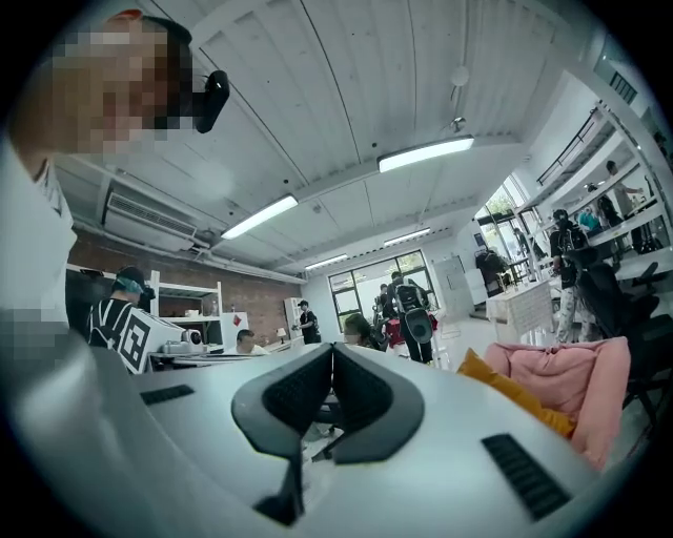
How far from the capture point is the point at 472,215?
3497 mm

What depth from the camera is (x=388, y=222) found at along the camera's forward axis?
3.568 meters

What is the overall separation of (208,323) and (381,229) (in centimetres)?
397.2

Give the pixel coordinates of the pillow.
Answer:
(514,395)

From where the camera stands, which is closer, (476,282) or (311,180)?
(311,180)

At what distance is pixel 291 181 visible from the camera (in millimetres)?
1892

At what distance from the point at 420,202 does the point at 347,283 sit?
3017 millimetres

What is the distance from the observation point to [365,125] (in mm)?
1319

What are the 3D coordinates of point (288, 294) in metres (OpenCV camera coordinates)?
(-1.597, 0.924, 5.093)

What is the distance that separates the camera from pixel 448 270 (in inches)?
165.75

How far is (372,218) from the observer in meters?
3.251

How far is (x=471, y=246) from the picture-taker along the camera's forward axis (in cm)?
407.4

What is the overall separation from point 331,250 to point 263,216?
7.349ft

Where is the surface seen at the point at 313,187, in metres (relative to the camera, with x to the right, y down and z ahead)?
(-0.306, -1.059, 1.976)

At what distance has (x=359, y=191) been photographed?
7.781 feet

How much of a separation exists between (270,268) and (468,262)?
594.3cm

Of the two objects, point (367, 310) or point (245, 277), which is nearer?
point (245, 277)

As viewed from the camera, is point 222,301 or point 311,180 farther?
point 222,301
